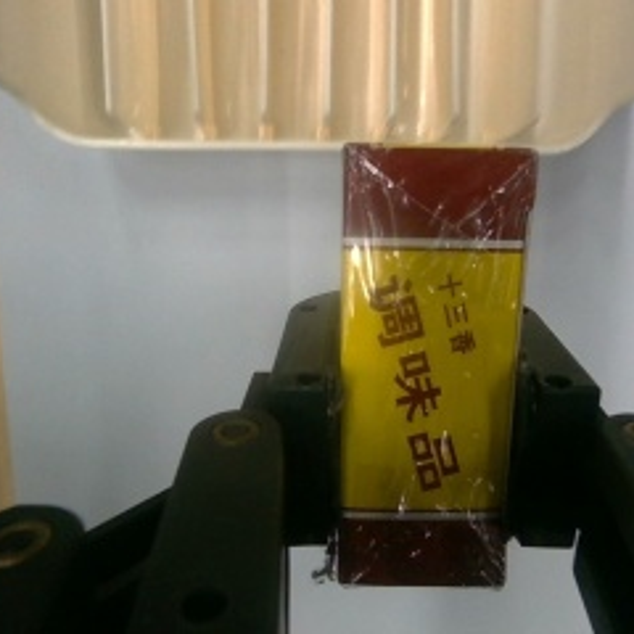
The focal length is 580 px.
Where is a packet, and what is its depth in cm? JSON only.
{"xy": [439, 202], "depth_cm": 8.0}
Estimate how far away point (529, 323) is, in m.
0.097
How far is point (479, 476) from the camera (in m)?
0.083
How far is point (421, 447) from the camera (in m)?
0.083
